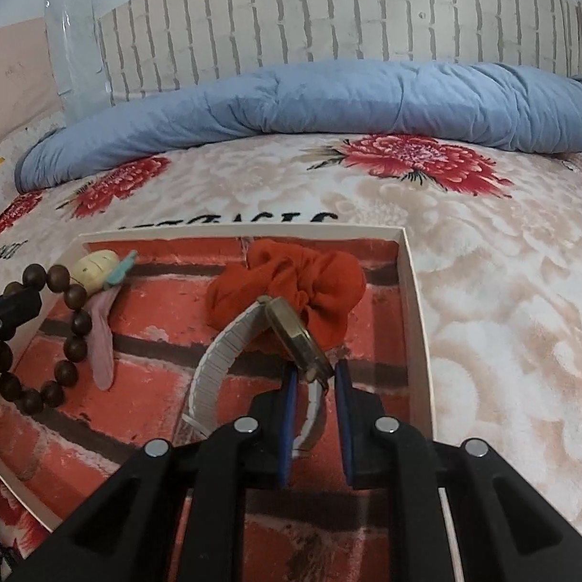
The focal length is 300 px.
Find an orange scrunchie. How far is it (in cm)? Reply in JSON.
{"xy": [325, 285], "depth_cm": 16.5}
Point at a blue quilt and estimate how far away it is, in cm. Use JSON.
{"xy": [498, 106], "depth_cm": 40.4}
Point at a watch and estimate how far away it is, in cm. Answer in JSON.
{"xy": [274, 313], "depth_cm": 12.1}
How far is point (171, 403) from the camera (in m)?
0.15
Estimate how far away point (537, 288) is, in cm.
18.3
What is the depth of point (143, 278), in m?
0.23
